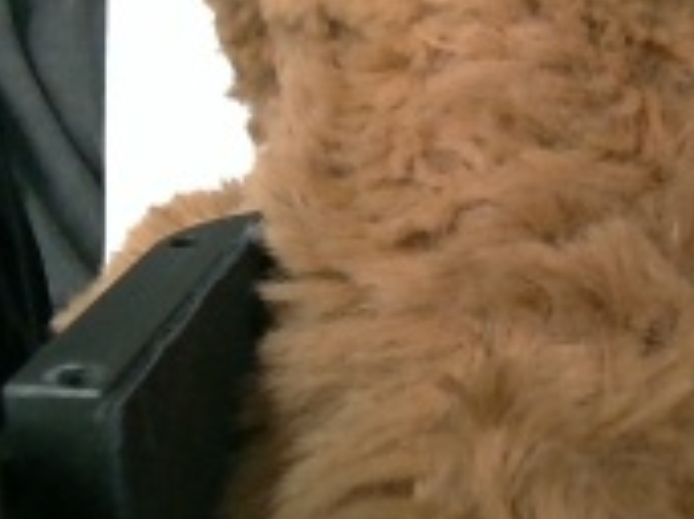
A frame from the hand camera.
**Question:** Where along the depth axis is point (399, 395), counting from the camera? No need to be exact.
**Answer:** around 80 mm

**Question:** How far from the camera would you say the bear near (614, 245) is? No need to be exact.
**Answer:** around 79 mm

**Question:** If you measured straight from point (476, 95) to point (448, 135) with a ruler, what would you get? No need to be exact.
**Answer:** around 5 mm

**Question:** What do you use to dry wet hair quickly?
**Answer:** A hair dryer

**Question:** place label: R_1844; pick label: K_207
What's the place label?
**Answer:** R_1844

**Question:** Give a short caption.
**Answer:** A close-up of fluffy brown fur beside a black part with holes in its top.

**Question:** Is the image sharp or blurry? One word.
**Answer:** Blurry

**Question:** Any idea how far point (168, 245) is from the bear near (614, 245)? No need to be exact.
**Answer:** around 44 mm

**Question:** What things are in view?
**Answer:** Brown fluffy fur, a black block-like part, dark grey fabric

